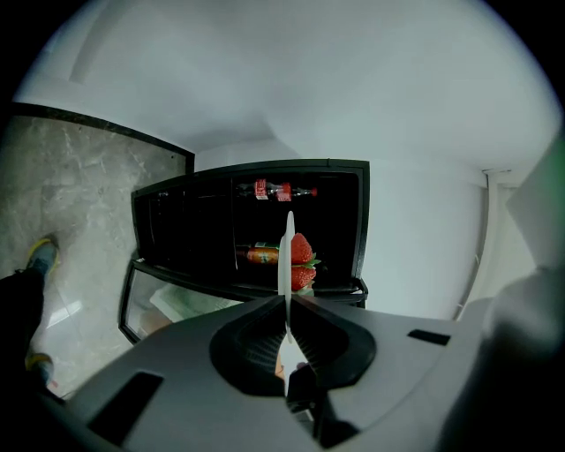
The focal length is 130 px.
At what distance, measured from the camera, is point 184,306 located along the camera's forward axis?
1.462 feet

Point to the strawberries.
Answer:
[301,251]

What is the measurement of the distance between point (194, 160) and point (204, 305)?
0.829 meters

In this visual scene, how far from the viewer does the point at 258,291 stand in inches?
14.74

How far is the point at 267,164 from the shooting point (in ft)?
1.027

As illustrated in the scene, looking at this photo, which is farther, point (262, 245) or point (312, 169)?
point (262, 245)

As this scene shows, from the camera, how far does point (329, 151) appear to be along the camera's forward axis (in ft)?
1.973

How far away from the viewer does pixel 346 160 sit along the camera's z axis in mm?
289

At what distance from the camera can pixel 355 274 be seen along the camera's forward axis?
33.7 cm

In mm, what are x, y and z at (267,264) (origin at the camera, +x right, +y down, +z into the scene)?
(-53, 129, 440)

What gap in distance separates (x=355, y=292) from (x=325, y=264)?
4.88 inches

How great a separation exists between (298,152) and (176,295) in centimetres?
92.0

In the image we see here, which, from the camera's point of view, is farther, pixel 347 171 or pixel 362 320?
pixel 347 171

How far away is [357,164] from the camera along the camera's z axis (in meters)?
0.286

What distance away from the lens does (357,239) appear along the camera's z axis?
315 millimetres

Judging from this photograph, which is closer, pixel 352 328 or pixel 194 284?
pixel 352 328

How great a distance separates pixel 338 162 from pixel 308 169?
0.076 m

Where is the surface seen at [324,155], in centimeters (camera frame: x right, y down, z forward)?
(20.5, -35.6, 60.8)
